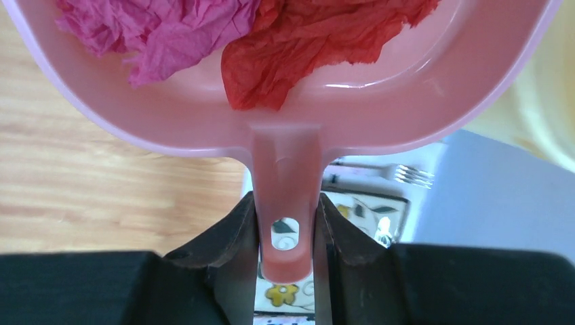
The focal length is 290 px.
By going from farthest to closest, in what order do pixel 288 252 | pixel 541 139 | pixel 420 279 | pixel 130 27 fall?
pixel 541 139
pixel 288 252
pixel 130 27
pixel 420 279

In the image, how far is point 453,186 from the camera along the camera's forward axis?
42.4cm

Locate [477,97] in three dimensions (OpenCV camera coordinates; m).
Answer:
(0.061, -0.020, 0.091)

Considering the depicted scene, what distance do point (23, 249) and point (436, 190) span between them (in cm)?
56.9

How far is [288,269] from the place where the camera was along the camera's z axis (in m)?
0.128

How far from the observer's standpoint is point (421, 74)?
0.359 feet

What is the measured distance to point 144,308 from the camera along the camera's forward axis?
0.110 feet

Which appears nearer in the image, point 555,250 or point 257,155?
point 257,155

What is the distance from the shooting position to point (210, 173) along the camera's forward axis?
1.233ft

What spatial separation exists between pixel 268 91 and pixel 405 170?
0.362 meters

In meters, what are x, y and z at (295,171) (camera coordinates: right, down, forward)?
(0.004, 0.004, 0.110)

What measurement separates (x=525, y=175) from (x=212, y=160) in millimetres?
371

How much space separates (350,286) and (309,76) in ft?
0.273

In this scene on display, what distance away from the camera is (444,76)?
0.103 m

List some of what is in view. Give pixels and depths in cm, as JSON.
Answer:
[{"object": "dustpan", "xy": [420, 95], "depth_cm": 10.7}]

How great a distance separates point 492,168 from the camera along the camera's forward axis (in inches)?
14.56

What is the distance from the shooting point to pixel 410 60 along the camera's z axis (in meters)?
0.109

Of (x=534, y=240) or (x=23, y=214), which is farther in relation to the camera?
(x=23, y=214)
